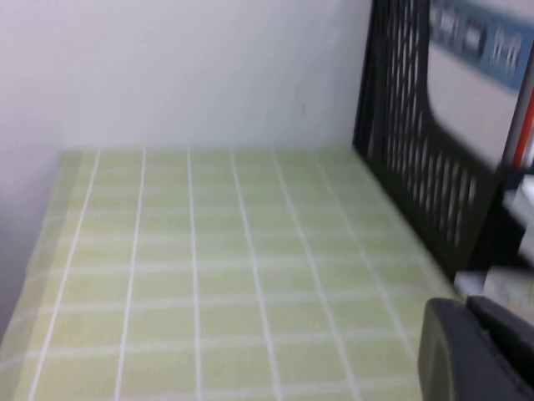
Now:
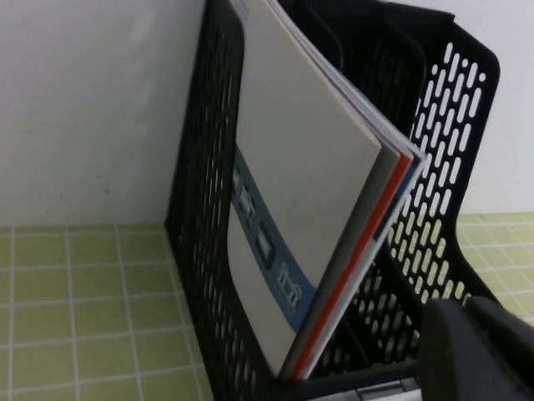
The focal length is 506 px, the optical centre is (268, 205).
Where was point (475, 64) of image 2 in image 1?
out of view
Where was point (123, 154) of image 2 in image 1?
[317, 67]
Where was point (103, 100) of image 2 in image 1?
[301, 11]
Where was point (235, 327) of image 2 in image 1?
[446, 158]
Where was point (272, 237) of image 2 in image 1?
[481, 24]
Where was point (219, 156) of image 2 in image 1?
[412, 13]
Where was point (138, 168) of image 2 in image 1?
[328, 82]
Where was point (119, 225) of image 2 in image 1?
[312, 147]
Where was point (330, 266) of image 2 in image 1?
out of view
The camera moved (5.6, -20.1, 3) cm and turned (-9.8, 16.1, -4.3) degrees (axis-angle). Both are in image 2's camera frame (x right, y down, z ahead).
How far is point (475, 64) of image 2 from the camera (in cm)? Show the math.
Match in image 1: out of view, so can't triangulate
Estimated depth: about 45.8 cm
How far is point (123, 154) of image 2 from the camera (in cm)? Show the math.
Match in image 1: (317, 67)
Lens distortion: small
Without the rotation = (317, 67) rotated by (9.8, -16.1, 4.3) degrees = (186, -35)
Shift in y = -35 - 154 = -189 px
Pixels from centre = -35 - 205 = -240 px
Depth = (focal length * move down - pixels from centre * move ahead) / shift = (506 * (-20.1) - (-240) * 3) / (-189) = (-10170.6 - (-720)) / (-189) = -9450.6 / (-189) = 50.0 cm
